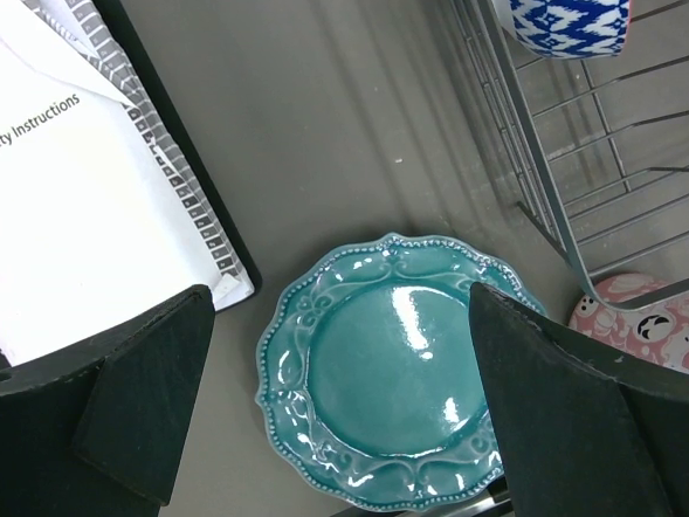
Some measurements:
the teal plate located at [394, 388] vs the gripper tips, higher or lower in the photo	lower
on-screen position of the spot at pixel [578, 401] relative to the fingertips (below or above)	below
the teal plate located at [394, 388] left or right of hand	right
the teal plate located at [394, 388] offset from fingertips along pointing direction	2 in
